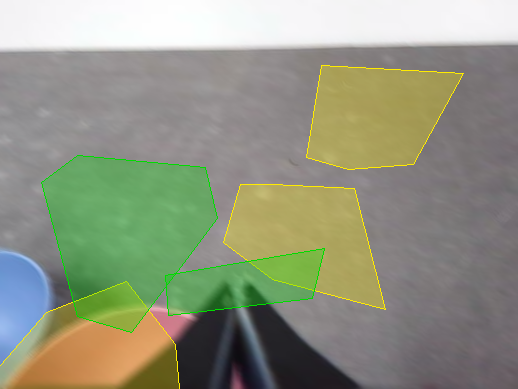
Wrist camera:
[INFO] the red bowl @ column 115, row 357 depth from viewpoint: 32.1 centimetres
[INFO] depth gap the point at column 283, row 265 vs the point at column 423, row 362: 7.9 centimetres
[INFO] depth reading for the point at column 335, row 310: 38.6 centimetres
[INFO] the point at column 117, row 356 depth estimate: 32.2 centimetres
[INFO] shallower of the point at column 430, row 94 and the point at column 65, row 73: the point at column 430, row 94
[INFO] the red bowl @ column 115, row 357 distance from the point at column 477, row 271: 28.9 centimetres
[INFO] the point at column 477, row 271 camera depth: 40.3 centimetres
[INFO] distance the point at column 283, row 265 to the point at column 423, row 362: 13.5 centimetres
